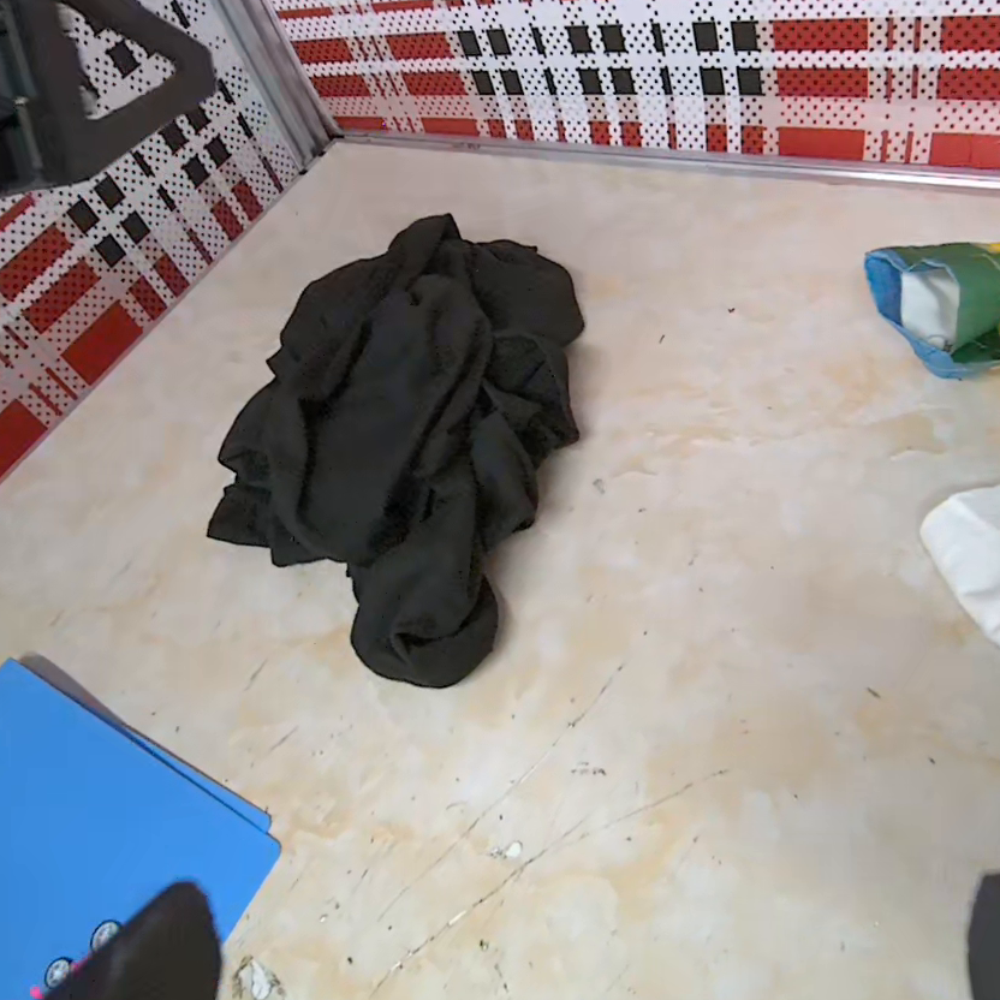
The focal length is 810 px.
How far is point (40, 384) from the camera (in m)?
0.69
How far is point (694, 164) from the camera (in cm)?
63.9
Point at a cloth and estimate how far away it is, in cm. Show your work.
Pixel: (405, 432)
Edge pixels: (265, 383), (539, 495)
Span in the image = √((539 - 265)² + (495 - 383)²) = 296 px
Physical span ≈ 15.5 cm
Depth = focal length × physical span / span in the image = 810 × 15.5 / 296 = 42.4 cm
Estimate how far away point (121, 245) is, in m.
0.72
